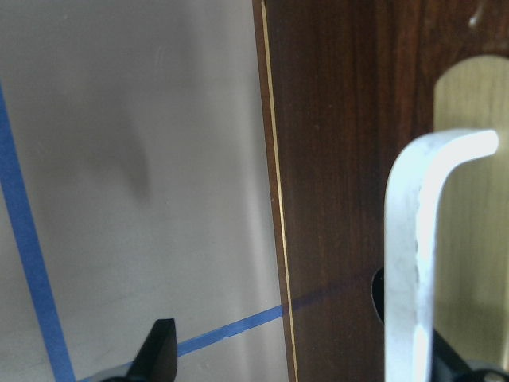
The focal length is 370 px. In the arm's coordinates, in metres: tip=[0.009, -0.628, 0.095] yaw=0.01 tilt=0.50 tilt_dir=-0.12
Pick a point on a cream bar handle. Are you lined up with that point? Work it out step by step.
Cream bar handle: at (409, 263)
Spot straight below the gripper: (204, 256)
Gap right in the picture ≈ 0.010 m
Gap up in the picture ≈ 0.044 m
Picture right, in the arm's axes = (cos(yaw), sin(yaw)) = (cos(0.01), sin(0.01)) = (1.000, 0.010)
Picture up, in the arm's axes = (-sin(yaw), cos(yaw)) = (-0.010, 1.000)
Move = gap right × picture right + gap up × picture up = 0.010 × (1.000, 0.010) + 0.044 × (-0.010, 1.000) = (0.010, 0.044) m
Goal = tip + move = (0.009, -0.628) + (0.010, 0.044) = (0.019, -0.584) m
Length of the move = √(0.010² + 0.044²) = 0.045 m
Lined up (within 0.02 m)? 0.045 ≥ 0.02, so no
